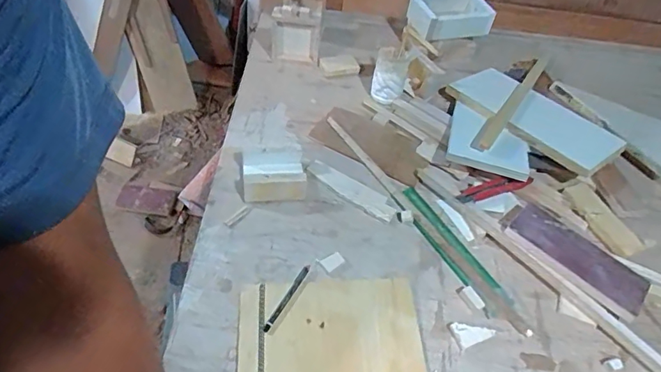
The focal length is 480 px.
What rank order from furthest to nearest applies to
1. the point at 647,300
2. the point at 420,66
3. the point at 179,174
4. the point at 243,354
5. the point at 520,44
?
the point at 179,174 → the point at 520,44 → the point at 420,66 → the point at 647,300 → the point at 243,354

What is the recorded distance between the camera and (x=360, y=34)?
1.159 metres

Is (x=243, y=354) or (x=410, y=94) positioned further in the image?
(x=410, y=94)

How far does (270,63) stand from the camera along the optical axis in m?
1.094

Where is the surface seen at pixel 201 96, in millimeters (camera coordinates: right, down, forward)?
(-571, -395, 2132)

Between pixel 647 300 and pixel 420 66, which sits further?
pixel 420 66

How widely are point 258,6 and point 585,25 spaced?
4.062 ft

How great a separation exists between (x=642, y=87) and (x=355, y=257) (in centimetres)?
88.5

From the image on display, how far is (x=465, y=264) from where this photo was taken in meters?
0.760

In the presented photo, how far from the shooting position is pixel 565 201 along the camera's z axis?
2.765 feet

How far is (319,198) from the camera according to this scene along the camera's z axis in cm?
82.8

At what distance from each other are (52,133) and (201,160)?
5.561 ft

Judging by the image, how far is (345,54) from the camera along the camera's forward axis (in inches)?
42.87

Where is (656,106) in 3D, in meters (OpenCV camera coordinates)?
(0.775, -0.189, 1.144)

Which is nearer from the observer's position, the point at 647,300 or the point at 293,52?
the point at 647,300

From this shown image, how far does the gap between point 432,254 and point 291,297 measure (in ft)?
0.778

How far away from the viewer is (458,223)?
81.4 centimetres

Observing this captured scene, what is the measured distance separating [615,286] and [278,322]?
503 mm

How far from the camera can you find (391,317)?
2.260 feet

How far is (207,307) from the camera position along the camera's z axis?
68.4cm

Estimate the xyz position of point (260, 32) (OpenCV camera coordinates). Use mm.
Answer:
(-165, -361, 1131)

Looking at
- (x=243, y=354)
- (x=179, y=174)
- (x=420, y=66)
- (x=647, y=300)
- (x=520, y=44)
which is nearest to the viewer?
(x=243, y=354)

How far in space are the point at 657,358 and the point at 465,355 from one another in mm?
274
